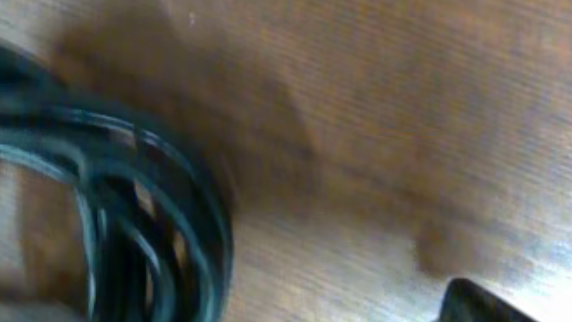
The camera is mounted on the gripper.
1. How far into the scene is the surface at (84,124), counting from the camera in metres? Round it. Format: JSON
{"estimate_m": 0.10}
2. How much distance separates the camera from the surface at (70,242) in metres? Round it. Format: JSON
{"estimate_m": 0.12}
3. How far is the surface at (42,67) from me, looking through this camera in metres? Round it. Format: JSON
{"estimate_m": 0.10}
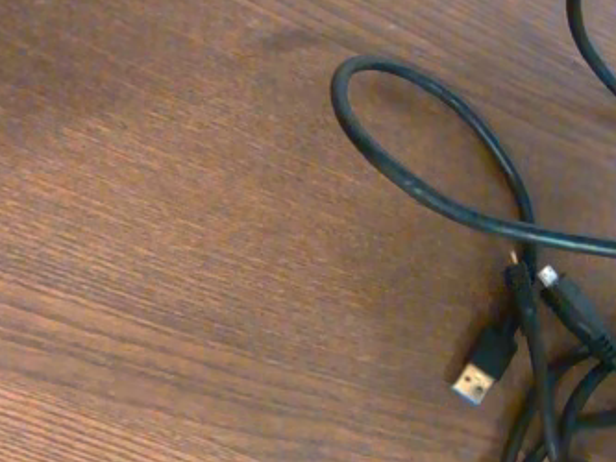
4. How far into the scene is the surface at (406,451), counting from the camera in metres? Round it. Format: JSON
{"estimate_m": 0.24}
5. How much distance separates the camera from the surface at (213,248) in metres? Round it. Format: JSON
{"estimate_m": 0.23}
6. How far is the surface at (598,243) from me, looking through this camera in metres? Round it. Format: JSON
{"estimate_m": 0.22}
